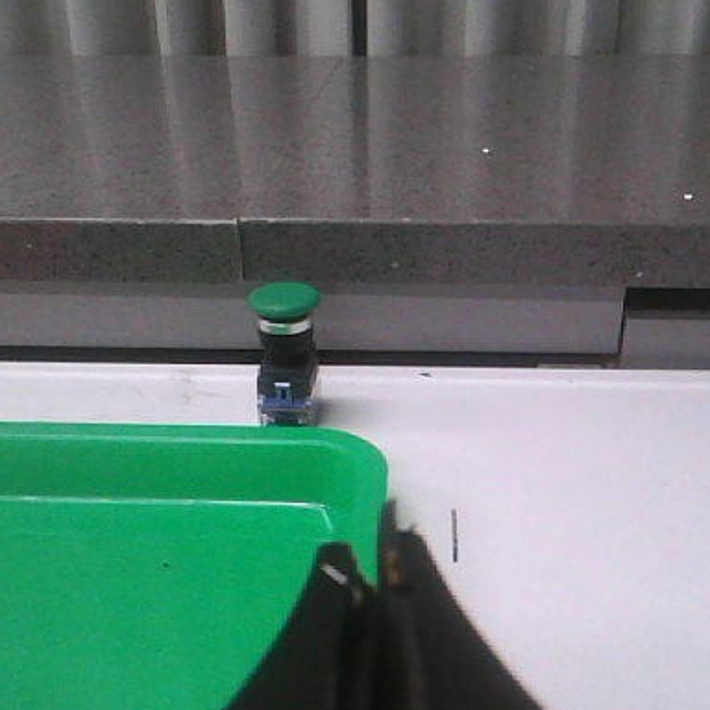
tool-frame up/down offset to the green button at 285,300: 6.3 centimetres down
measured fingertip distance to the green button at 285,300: 35.6 centimetres
